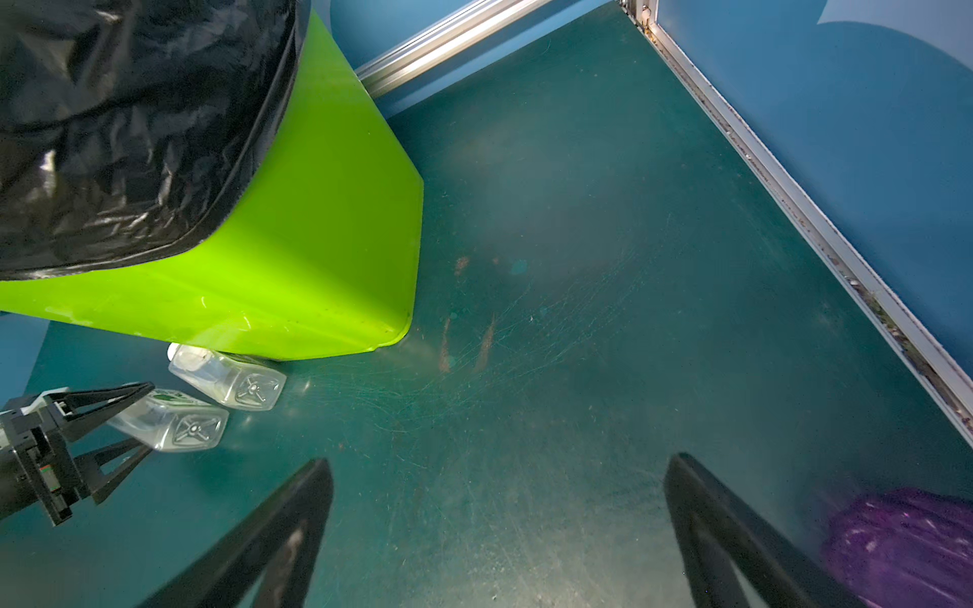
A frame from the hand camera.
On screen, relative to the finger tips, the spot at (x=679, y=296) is higher.
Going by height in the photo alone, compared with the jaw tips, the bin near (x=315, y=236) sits higher.
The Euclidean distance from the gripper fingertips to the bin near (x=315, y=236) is 22.5 centimetres.
